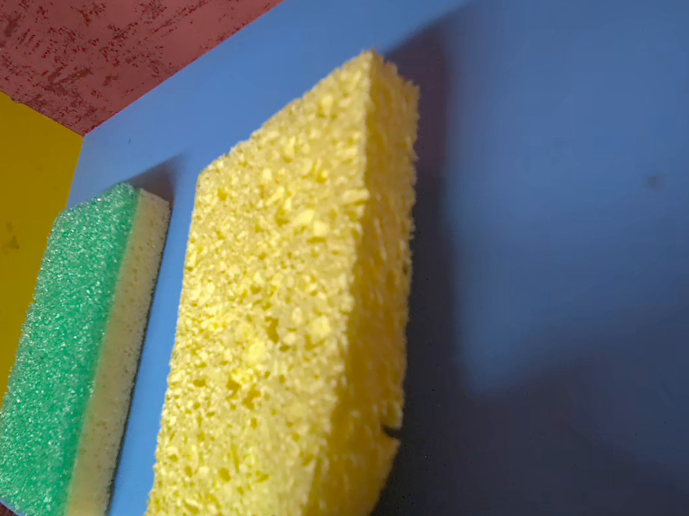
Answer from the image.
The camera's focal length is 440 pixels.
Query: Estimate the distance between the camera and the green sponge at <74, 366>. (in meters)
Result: approx. 0.143 meters
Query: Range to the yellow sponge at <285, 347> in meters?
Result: approx. 0.089 meters
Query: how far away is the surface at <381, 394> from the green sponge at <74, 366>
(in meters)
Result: approx. 0.119 meters
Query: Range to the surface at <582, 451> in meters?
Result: approx. 0.076 meters
